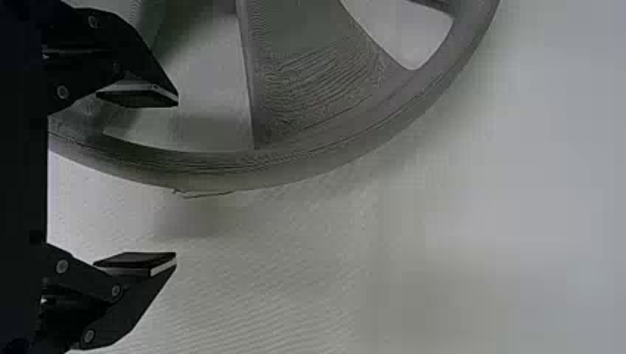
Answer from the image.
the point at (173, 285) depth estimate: 170 millimeters
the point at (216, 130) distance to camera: 180 millimeters
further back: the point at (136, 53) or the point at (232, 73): The point at (232, 73)
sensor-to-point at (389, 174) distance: 187 millimeters
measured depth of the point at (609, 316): 186 millimeters
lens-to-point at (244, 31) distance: 187 millimeters
